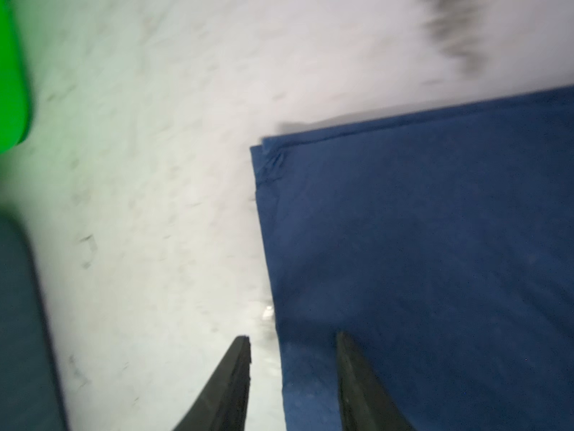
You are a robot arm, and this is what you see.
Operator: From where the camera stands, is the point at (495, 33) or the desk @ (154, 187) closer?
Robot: The point at (495, 33)
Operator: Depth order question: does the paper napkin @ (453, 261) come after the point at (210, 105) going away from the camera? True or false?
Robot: False
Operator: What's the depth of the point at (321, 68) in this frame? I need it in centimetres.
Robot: About 8.5 centimetres
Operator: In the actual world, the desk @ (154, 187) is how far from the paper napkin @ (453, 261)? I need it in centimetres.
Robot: About 13.4 centimetres
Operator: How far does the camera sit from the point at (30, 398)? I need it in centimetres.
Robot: About 18.7 centimetres
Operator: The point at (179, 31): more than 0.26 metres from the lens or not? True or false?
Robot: False
